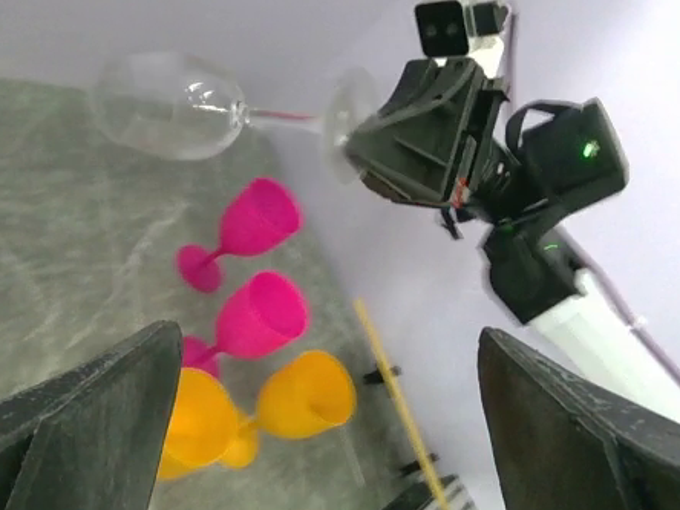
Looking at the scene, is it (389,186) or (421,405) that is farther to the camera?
(421,405)

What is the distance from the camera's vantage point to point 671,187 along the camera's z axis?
30.61 inches

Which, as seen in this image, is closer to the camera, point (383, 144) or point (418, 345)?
point (383, 144)

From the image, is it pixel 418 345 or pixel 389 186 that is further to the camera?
pixel 418 345

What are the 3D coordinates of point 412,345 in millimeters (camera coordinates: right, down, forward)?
(121, 151, 1005)

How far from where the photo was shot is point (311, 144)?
3.572ft

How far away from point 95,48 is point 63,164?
0.160 meters

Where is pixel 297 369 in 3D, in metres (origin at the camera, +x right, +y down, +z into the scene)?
(-0.043, 0.118, 0.616)

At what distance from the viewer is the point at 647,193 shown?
0.793m

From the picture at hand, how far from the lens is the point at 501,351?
0.434 ft

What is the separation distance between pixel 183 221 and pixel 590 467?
801 millimetres

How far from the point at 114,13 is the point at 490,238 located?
0.550 metres

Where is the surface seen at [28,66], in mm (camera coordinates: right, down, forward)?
(-393, -238, 745)

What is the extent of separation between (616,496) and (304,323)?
0.581 metres

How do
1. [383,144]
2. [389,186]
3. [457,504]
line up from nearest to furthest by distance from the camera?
[383,144] → [389,186] → [457,504]

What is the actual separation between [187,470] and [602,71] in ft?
2.348

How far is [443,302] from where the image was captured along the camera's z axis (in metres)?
0.966

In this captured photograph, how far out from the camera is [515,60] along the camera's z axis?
2.852 ft

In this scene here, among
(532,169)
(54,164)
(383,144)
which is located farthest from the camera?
(54,164)

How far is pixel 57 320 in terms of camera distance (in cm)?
63.2

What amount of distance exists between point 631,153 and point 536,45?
20.3cm

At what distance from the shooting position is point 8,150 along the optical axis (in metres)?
0.695

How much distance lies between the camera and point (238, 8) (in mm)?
821
